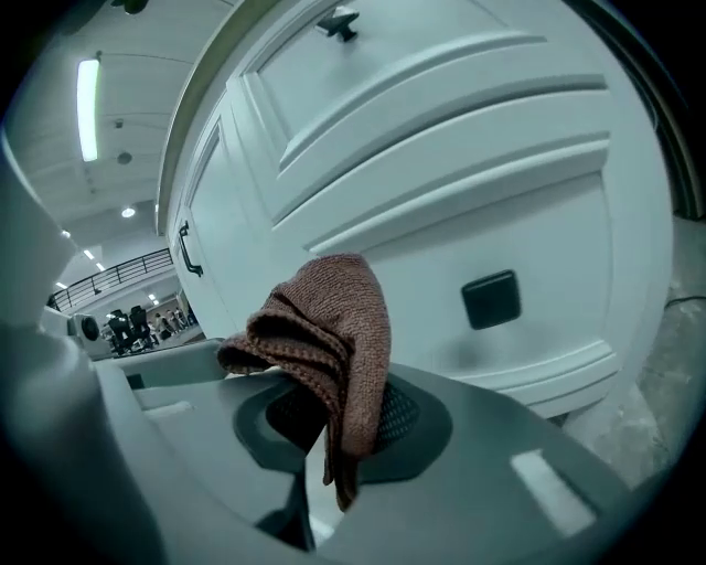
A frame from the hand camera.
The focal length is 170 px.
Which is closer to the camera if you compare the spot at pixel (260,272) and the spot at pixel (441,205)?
the spot at pixel (441,205)

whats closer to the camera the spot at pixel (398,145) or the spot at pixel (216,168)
the spot at pixel (398,145)

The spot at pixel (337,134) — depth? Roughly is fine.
88 mm

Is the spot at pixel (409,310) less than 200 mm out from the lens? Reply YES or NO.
YES

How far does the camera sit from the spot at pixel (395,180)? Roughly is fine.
84 mm

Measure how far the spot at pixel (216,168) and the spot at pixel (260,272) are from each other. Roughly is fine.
167 mm

